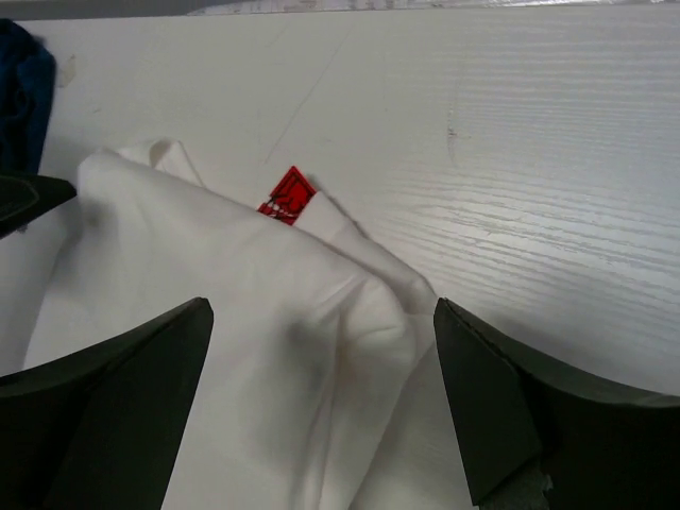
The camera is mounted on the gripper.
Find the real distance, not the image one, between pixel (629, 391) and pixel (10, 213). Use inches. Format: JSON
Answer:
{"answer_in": 11.5}
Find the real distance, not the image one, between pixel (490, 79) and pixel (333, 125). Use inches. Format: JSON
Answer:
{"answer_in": 3.5}
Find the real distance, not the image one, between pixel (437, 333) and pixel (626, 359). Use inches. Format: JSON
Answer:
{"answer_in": 3.5}
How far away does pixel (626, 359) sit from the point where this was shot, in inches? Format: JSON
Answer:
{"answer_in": 6.8}
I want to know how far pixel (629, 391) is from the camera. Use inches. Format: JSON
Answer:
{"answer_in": 2.8}
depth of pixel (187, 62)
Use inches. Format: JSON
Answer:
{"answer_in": 12.3}
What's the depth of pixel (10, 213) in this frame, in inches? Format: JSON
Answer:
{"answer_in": 9.2}
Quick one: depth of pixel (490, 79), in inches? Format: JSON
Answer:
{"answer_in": 8.1}
